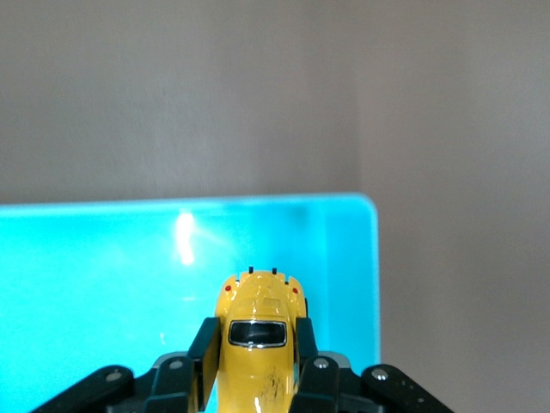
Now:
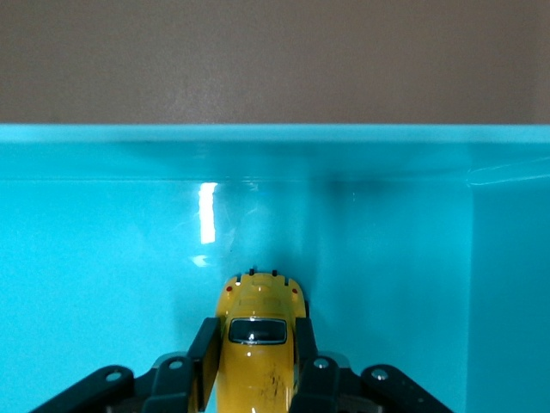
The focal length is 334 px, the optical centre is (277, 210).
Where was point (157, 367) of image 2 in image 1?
on the gripper
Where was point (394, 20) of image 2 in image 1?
[270, 113]
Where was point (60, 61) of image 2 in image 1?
[66, 144]
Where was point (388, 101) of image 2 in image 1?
[269, 162]
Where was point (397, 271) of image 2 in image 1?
[280, 264]
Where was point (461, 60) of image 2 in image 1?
[312, 135]
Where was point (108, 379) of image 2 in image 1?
on the gripper
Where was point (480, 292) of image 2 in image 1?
[329, 274]
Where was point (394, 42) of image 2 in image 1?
[271, 126]
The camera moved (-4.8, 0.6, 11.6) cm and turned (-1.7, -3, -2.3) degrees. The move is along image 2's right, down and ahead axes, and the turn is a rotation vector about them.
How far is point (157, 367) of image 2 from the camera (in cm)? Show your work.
Same point in image 1: it moves with the camera, so can't triangulate
Estimated depth ≈ 11.7 cm
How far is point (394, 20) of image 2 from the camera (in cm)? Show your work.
Same point in image 1: (270, 113)
Lens distortion: small
Corrected for the turn = (270, 113) rotated by (1.7, 3, 2.3) degrees = (292, 102)
Shift in x = 292 - 394 = -102 px
Pixels from centre = 292 - 277 = 15 px
Depth = (focal length × move right - pixels from centre × move ahead) / shift = (334 × (-4.8) - 15 × 11.6) / (-102) = (-1603.2 - 174) / (-102) = -1777.2 / (-102) = 17.4 cm
